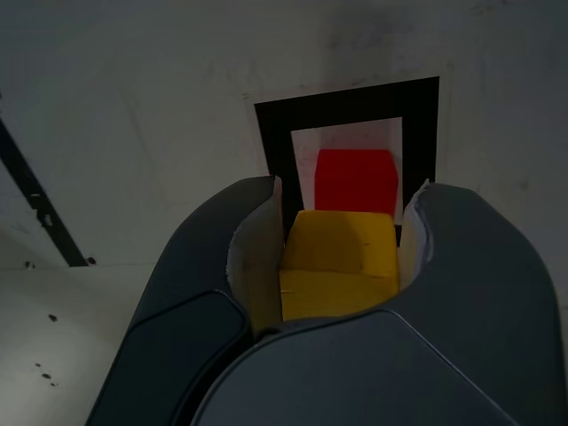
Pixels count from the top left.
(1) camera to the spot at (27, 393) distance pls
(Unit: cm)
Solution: 43 cm
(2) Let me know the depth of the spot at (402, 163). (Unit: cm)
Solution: 20 cm
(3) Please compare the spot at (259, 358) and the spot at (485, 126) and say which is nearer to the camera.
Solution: The spot at (259, 358)
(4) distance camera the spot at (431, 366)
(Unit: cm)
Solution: 6 cm
